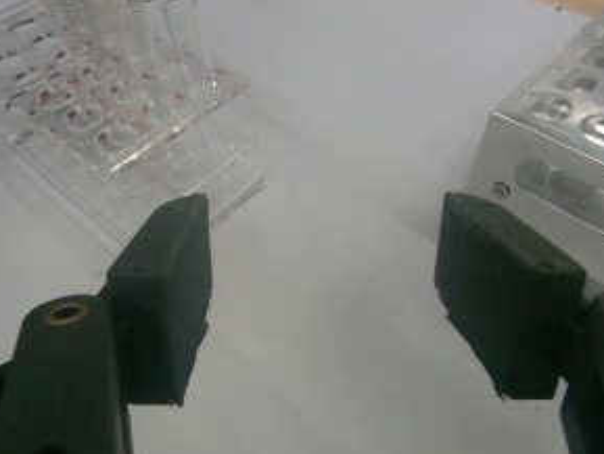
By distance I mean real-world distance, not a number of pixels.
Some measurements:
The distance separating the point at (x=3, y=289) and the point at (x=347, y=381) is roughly 17.8 cm.
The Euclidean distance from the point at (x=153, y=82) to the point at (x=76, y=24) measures 7.7 cm.
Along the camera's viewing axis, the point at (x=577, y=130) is 17.8 cm out.
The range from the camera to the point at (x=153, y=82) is 21.1 cm.
